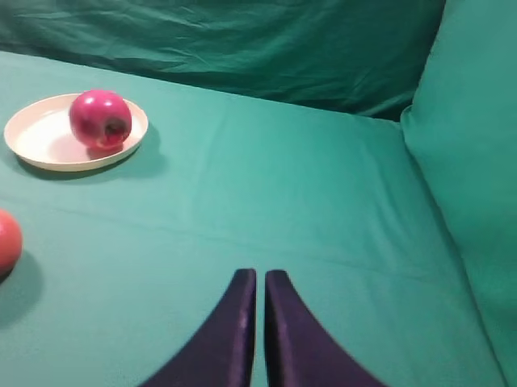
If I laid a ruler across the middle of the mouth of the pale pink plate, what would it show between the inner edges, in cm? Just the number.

17

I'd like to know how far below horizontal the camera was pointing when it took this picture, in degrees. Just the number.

41

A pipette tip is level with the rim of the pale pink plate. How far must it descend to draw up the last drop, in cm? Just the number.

2

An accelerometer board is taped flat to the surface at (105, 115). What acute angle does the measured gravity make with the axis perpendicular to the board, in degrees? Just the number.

63

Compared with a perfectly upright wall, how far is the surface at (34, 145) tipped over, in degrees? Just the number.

87

